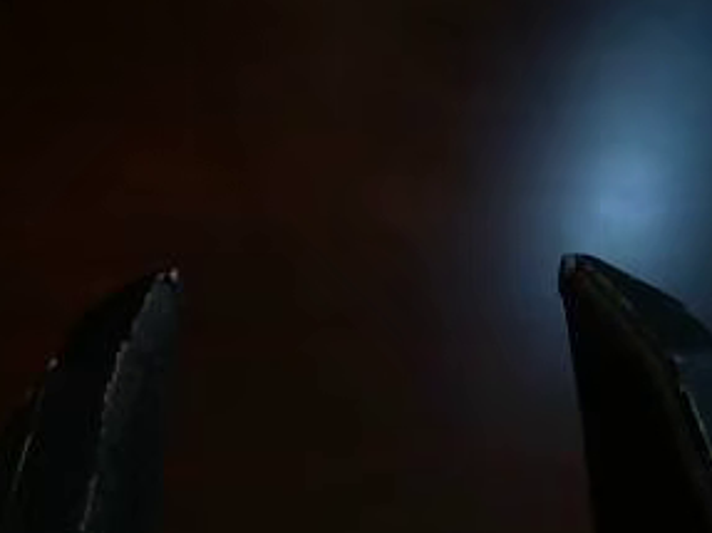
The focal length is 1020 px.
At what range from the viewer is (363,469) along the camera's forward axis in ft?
0.763

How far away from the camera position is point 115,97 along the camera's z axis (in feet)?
1.095

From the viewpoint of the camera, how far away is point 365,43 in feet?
1.213

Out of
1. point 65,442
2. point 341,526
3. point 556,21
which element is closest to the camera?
point 65,442

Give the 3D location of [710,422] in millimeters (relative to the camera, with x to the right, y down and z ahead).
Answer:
(27, 12, 82)

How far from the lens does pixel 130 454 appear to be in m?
0.083

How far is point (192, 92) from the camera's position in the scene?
1.109ft

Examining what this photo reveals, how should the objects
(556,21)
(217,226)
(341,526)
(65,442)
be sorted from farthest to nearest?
1. (556,21)
2. (217,226)
3. (341,526)
4. (65,442)

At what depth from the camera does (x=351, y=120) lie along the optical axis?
0.334 meters

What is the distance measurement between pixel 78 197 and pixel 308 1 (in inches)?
5.57

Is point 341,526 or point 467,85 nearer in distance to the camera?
point 341,526

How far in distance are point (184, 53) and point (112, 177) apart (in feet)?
0.242

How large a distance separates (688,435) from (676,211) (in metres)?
0.245

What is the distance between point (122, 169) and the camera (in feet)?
1.004

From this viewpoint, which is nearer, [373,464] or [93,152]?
[373,464]

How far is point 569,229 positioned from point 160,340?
22.5 cm

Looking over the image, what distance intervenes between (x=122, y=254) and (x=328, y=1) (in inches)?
6.29

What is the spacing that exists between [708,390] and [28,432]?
0.178 ft

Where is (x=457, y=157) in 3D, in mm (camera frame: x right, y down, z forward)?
(32, -35, 326)

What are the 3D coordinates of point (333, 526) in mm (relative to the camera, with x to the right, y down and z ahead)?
(-5, 55, 221)

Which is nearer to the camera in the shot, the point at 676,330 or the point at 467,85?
the point at 676,330

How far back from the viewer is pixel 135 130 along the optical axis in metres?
0.321

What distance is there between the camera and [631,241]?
304 mm
